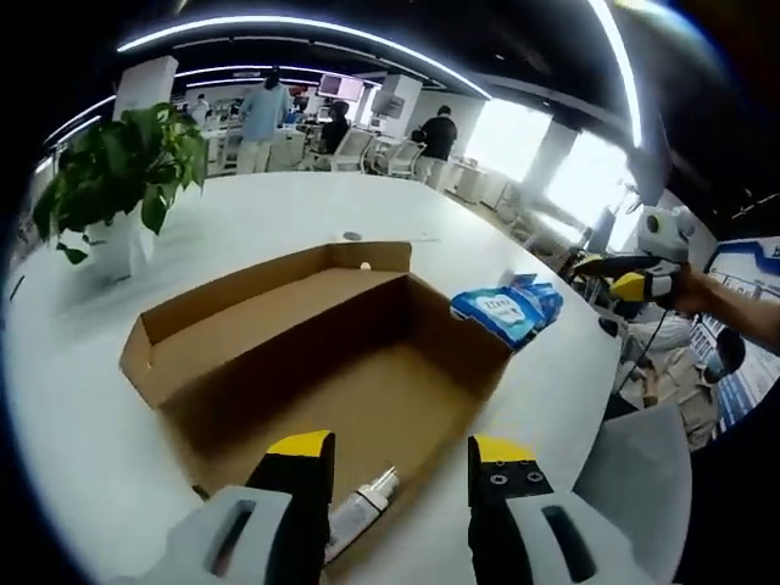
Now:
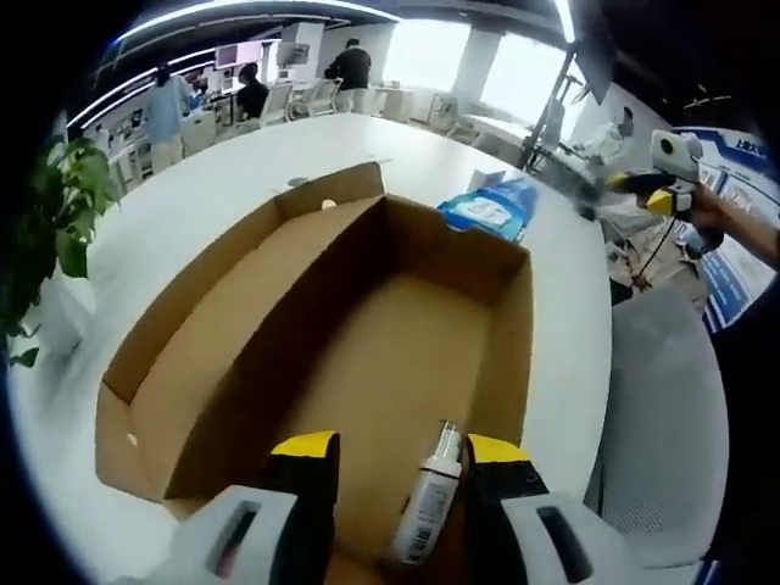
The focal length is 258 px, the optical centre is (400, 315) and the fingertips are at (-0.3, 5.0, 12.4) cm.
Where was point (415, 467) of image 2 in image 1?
[352, 488]
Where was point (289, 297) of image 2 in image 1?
[297, 329]
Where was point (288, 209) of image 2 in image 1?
[335, 258]
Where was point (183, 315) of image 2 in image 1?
[218, 307]
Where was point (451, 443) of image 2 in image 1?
[388, 482]
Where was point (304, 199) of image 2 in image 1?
[348, 255]
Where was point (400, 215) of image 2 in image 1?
[416, 293]
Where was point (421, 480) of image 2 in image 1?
[349, 499]
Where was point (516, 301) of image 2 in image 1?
[487, 393]
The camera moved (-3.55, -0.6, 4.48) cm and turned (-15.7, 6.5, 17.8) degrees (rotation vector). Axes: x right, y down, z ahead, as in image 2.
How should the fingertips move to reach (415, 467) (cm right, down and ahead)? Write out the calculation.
Same point in image 1: (352, 488)
Lens distortion: too large to triangulate
Estimated depth: about 17.4 cm
Right of the camera: about 1.1 cm
Down from the camera: about 11.7 cm
From the fingertips = (right, down, depth) - fingertips = (1.1, 11.7, 17.4) - (-0.3, 5.0, 12.4) = (1.4, 6.7, 5.0) cm
Between the fingers? no
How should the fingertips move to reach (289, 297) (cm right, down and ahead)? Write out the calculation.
Same point in image 1: (297, 329)
Lens distortion: too large to triangulate
Estimated depth: about 15.0 cm
Right of the camera: about -6.9 cm
Down from the camera: about -1.1 cm
From the fingertips = (right, down, depth) - fingertips = (-6.9, -1.1, 15.0) - (-0.3, 5.0, 12.4) = (-6.6, -6.1, 2.6) cm
Between the fingers? no
